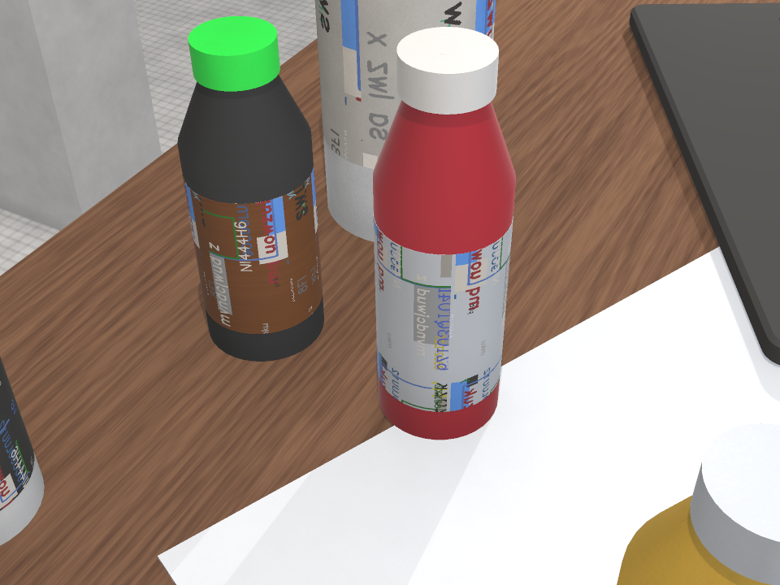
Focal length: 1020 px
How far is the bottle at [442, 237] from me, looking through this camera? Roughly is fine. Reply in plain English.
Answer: It's 0.31 m away.
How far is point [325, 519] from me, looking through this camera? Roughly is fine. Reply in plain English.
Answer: It's 0.35 m away.
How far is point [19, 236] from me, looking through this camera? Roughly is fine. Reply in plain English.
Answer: It's 1.78 m away.
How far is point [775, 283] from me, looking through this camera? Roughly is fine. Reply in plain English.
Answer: It's 0.42 m away.
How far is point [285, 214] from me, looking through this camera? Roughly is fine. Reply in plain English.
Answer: It's 0.37 m away.
